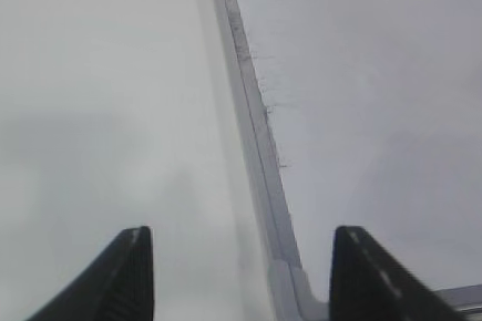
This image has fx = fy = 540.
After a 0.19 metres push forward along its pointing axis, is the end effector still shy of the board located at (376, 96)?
Yes.

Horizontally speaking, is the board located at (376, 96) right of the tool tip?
Yes.

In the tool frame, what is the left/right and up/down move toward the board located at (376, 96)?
Right 0.102 metres, down 0.053 metres.

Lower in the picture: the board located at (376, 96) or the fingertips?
The fingertips.

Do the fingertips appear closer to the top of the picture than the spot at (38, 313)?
Yes.

